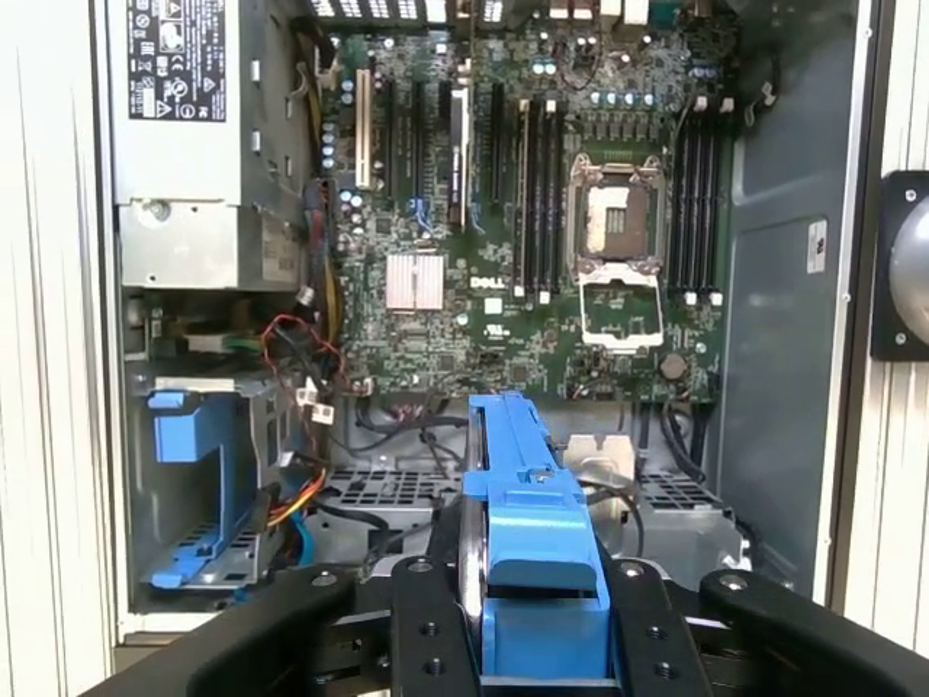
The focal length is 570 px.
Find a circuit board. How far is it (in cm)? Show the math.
Location: (482, 224)
Endpoints: (337, 217), (675, 209)
Size in the image = sqrt((675 - 337)^2 + (217 - 209)^2) = 338 px
Physical size: about 26.8 cm
Depth = focal length * physical size / size in the image = 570 * 26.8 / 338 = 45.2 cm
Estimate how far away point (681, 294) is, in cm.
45.6
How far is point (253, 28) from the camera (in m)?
0.312
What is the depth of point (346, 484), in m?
0.437
